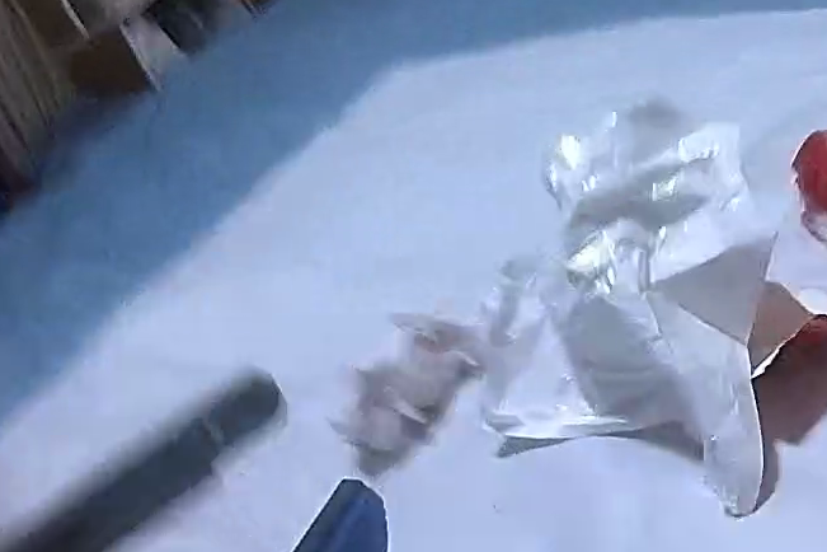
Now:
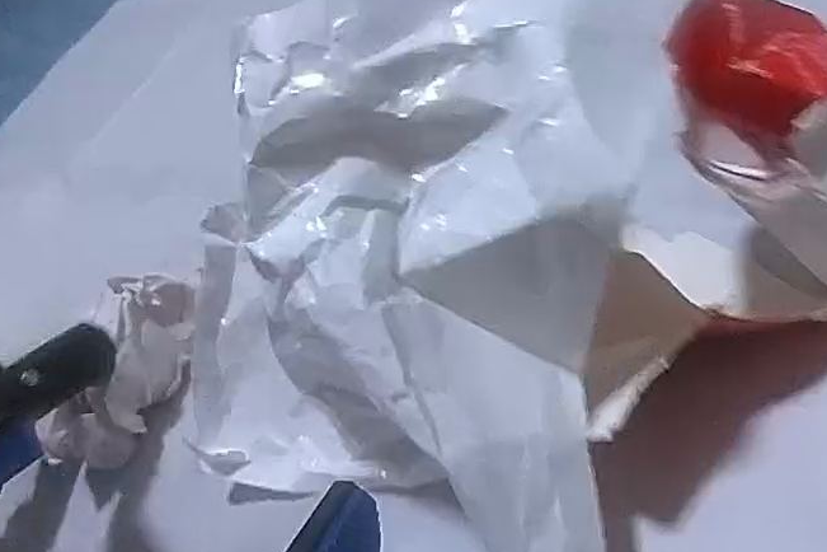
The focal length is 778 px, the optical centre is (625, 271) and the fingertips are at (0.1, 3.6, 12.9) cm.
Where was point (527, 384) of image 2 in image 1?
[717, 345]
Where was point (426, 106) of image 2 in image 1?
[667, 194]
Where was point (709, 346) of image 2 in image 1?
[813, 341]
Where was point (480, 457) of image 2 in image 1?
[696, 374]
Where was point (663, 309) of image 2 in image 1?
[791, 314]
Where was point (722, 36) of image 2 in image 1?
[826, 160]
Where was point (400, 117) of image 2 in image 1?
[653, 199]
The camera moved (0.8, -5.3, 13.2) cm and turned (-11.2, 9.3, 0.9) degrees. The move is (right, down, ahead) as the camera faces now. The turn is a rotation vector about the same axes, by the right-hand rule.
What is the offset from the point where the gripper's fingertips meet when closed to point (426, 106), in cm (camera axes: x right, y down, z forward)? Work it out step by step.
Match in image 1: (667, 194)
Lens distortion: too large to triangulate
Depth ≈ 16.1 cm
Right of the camera ≈ -4.3 cm
Down from the camera ≈ -3.6 cm
From the fingertips = (right, down, depth) - fingertips = (-4.3, -3.6, 16.1) - (0.1, 3.6, 12.9) = (-4.4, -7.2, 3.2) cm
Would closing now pinch that exact spot? no
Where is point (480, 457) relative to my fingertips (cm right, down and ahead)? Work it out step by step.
Match in image 1: (696, 374)
Lens distortion: small
Without the rotation = (696, 374) rotated by (11.2, -9.3, -0.9) degrees = (569, 221)
Parallax in y = 221 - 457 = -236 px
Pixels from centre = 221 - 271 = -50 px
Depth = (focal length · move down - pixels from centre · move ahead) / parallax = (778 · (-5.3) - (-50) · 13.2) / (-236) = (-4123.4 - (-660)) / (-236) = -3463.4 / (-236) = 14.7 cm
Right of the camera = (x - centre x) · depth / focal length = (480 - 625) · 14.7 / 778 = -2.7 cm
Down from the camera = (y - centre y) · depth / focal length = (457 - 271) · 14.7 / 778 = 3.5 cm
From the fingertips = (right, down, depth) - fingertips = (-2.7, 3.5, 14.7) - (0.1, 3.6, 12.9) = (-2.8, -0.1, 1.8) cm
Would closing now pinch that exact spot? no
